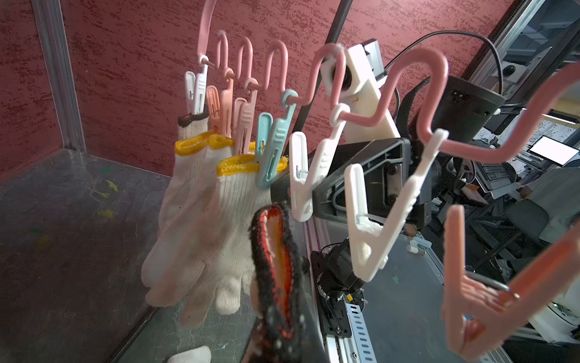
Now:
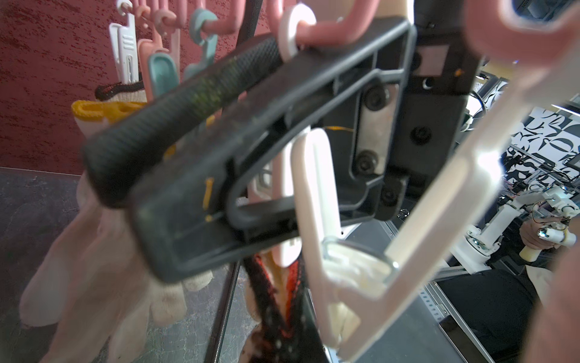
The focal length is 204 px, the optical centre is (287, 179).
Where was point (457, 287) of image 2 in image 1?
[527, 354]
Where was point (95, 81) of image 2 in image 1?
hidden
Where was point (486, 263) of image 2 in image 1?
[571, 333]
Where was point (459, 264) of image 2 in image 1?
[532, 328]
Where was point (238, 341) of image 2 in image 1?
hidden
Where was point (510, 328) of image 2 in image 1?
out of view
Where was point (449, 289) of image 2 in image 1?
[515, 351]
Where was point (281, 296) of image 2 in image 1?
moved
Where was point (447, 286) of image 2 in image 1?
[512, 348]
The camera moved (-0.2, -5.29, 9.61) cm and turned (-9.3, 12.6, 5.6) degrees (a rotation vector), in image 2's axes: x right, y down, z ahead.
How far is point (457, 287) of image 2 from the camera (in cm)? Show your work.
Match in image 1: (527, 354)
Lens distortion: small, but non-square pixels can throw off triangulation
Depth: about 71.4 cm
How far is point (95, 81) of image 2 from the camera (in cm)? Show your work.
Match in image 1: hidden, so can't triangulate
Depth: about 40.0 cm
